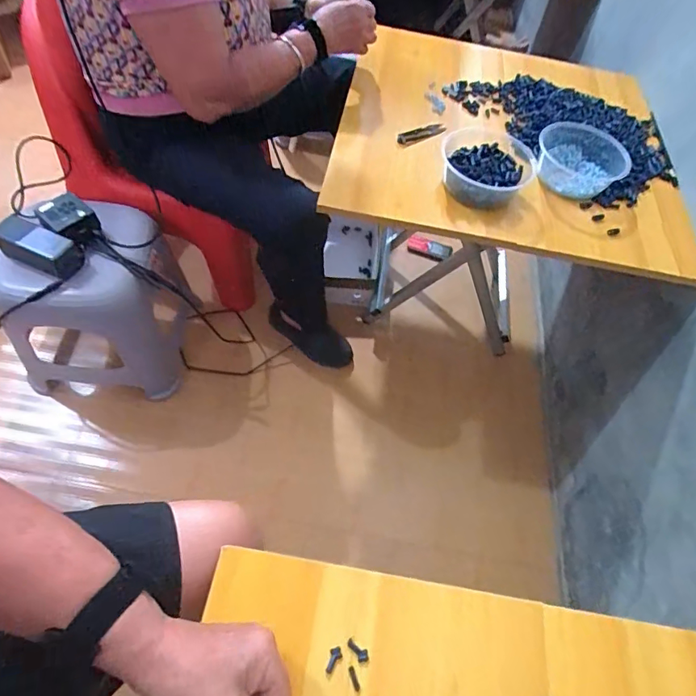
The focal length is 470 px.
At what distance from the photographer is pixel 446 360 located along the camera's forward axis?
1207 mm

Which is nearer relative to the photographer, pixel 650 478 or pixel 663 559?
pixel 663 559

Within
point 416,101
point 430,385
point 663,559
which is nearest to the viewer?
point 663,559

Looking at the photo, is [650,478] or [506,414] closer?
[650,478]

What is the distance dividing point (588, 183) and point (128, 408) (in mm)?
1004

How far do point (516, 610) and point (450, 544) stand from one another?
22.29 inches

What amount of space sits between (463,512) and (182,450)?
0.615m

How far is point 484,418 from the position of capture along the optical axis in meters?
1.154

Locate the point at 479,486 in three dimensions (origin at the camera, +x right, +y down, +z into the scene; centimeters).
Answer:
(28.8, 30.4, 104.2)

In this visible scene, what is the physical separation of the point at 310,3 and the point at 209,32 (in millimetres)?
274

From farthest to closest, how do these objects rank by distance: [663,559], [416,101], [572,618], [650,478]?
[416,101] > [650,478] > [663,559] > [572,618]

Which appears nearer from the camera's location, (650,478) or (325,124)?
(650,478)

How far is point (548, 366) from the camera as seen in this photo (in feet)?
3.943

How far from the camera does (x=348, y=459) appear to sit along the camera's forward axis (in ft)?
3.429

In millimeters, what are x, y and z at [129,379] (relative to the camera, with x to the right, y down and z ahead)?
(-465, 66, 1011)

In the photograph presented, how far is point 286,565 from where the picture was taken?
429 millimetres

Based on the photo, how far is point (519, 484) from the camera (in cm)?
105.5

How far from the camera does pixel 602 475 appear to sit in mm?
893

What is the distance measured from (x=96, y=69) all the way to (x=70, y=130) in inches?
6.78

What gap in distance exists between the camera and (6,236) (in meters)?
0.851

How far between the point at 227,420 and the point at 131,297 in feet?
1.106

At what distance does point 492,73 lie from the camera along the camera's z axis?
3.200 ft

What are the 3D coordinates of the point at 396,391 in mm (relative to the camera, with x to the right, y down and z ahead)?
(118, 107, 1170)
